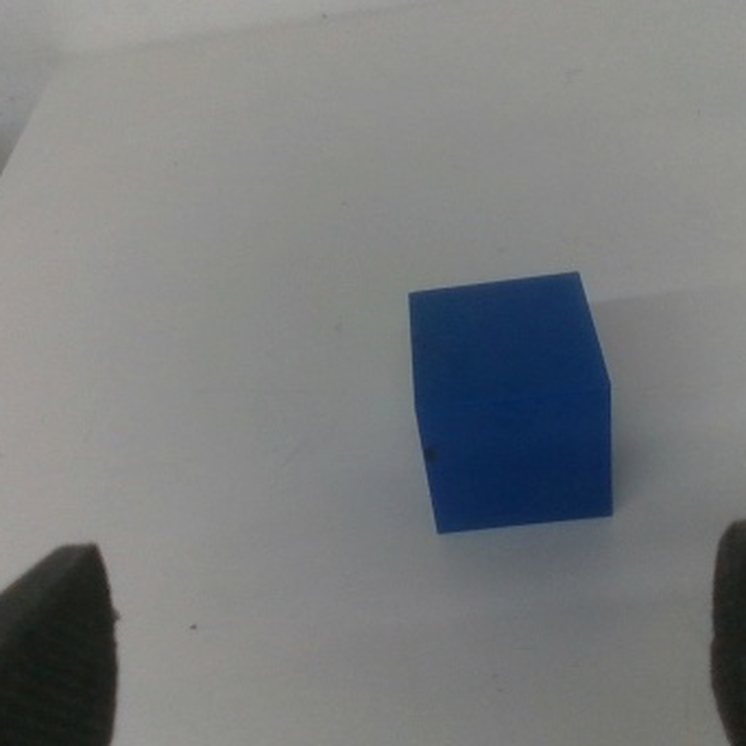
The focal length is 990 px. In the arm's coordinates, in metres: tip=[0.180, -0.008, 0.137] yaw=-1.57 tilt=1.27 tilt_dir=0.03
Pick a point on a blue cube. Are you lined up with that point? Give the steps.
Blue cube: pixel (504, 341)
Going straight down, the gripper lands: below the image
Gap right in the image ≈ 0.019 m
Gap up in the image ≈ 0.121 m
Image right, in the arm's axes = (cos(yaw), sin(yaw)) = (cos(-1.57), sin(-1.57)) = (0.001, -1.000)
Image up, in the arm's axes = (-sin(yaw), cos(yaw)) = (1.000, 0.001)
Move = gap right × image right + gap up × image up = 0.019 × (0.001, -1.000) + 0.121 × (1.000, 0.001) = (0.121, -0.019) m
New position = tip + move = (0.180, -0.008) + (0.121, -0.019) = (0.301, -0.027) m
Length of the move = √(0.121² + (-0.019)²) = 0.122 m
Lined up (within 0.02 m)? 0.122 ≥ 0.02, so no
